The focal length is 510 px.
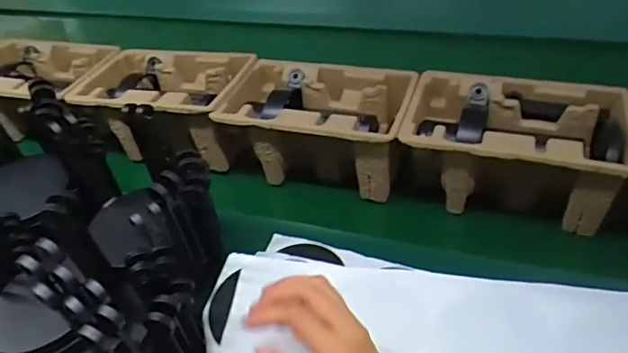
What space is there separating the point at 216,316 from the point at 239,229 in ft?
0.431

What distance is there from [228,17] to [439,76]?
4.502ft

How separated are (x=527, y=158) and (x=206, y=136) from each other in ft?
1.225

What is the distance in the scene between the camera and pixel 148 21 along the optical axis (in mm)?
1777

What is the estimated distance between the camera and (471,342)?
40.4 cm

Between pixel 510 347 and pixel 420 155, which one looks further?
pixel 420 155

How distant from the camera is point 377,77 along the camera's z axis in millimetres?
636

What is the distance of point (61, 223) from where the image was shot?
20.42 inches

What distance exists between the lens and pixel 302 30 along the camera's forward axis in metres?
1.921

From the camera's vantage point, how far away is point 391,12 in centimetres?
177.2

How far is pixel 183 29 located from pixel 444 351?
5.520 ft

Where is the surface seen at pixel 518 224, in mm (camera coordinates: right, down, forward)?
(237, 56, 585)

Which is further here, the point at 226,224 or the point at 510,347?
the point at 226,224

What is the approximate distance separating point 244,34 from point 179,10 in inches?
9.81

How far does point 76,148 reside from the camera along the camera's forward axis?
47.4 cm

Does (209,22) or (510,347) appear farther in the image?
(209,22)

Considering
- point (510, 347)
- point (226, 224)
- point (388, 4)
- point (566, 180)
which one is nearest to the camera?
point (510, 347)

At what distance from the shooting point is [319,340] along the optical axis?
12.81 inches

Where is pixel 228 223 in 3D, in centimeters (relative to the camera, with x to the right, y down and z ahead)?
(-9.5, 5.3, 56.7)

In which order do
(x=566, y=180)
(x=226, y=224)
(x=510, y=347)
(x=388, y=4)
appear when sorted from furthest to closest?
1. (x=388, y=4)
2. (x=226, y=224)
3. (x=566, y=180)
4. (x=510, y=347)

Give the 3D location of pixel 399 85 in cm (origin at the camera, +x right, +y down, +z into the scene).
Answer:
(10.6, -11.2, 62.2)

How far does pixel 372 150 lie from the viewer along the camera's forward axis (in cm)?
55.2

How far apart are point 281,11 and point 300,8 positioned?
0.074 metres
